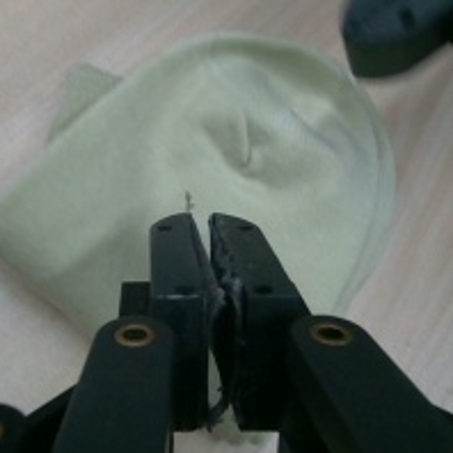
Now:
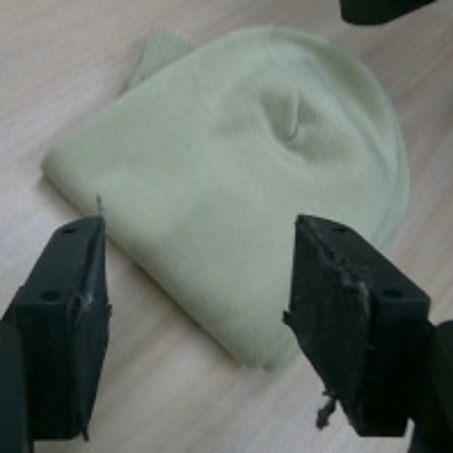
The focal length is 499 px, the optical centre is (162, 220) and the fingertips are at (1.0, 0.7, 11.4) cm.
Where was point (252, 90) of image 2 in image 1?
[194, 116]
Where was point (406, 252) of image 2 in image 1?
[400, 258]
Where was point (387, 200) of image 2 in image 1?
[369, 210]
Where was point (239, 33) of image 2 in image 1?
[175, 47]
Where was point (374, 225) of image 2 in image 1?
[356, 247]
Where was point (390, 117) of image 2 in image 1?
[359, 110]
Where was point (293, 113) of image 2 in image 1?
[243, 136]
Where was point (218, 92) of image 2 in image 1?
[159, 122]
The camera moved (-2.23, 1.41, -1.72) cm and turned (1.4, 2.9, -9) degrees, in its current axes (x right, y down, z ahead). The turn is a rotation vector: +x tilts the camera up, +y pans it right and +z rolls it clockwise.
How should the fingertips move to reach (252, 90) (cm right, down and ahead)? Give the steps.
Same point in image 1: (194, 116)
Lens distortion: small
Without the rotation = (194, 116) rotated by (-1.4, -2.9, 9) degrees = (184, 133)
Parallax in x = 184 - 252 = -68 px
Pixels from centre = 184 - 162 = 22 px
Depth = (focal length * move right - pixels from centre * move ahead) / parallax = (499 * (-2.23) - 22 * (-1.72)) / (-68) = (-1112.77 - (-37.84)) / (-68) = -1074.93 / (-68) = 15.8 cm
Right of the camera = (x - centre x) * depth / focal length = (252 - 162) * 15.8 / 499 = 2.8 cm
Down from the camera = (y - centre y) * depth / focal length = (90 - 220) * 15.8 / 499 = -4.1 cm
From the fingertips = (right, down, depth) - fingertips = (2.8, -4.1, 15.8) - (1.0, 0.7, 11.4) = (1.8, -4.8, 4.4) cm
Would closing now pinch that exact spot? no
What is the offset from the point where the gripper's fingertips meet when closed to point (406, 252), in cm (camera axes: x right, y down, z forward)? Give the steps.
Same point in image 1: (400, 258)
Lens distortion: small
Without the rotation = (400, 258) rotated by (-1.4, -2.9, 9) degrees = (361, 303)
Parallax in y = 303 - 252 = 51 px
Pixels from centre = 303 - 220 = 83 px
Depth = (focal length * move down - pixels from centre * move ahead) / parallax = (499 * 1.41 - 83 * (-1.72)) / 51 = (703.59 - (-142.76)) / 51 = 846.35 / 51 = 16.6 cm
Right of the camera = (x - centre x) * depth / focal length = (406 - 162) * 16.6 / 499 = 8.1 cm
Down from the camera = (y - centre y) * depth / focal length = (252 - 220) * 16.6 / 499 = 1.1 cm
From the fingertips = (right, down, depth) - fingertips = (8.1, 1.1, 16.6) - (1.0, 0.7, 11.4) = (7.1, 0.4, 5.2) cm
Would closing now pinch that exact spot? no
